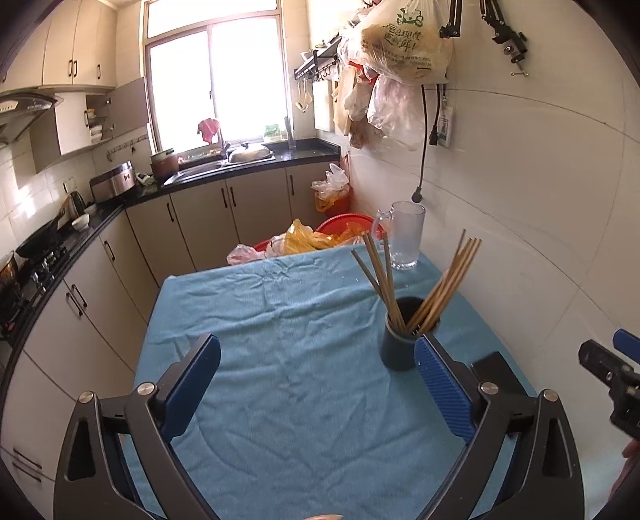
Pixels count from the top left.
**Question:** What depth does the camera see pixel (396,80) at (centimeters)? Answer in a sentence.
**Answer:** Its depth is about 49.9 cm.

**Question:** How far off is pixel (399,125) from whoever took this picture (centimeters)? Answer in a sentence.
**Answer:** I'd say 62.5 cm.

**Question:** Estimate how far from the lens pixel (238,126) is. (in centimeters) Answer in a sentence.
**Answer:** The camera is 165.3 cm from pixel (238,126).

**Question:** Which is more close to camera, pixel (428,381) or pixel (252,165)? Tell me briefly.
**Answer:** Going with pixel (428,381).

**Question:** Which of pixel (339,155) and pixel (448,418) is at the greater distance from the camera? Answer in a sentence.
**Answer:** Pixel (339,155) is further away.

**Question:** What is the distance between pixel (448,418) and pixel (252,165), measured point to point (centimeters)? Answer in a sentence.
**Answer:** I get 149.7 cm.

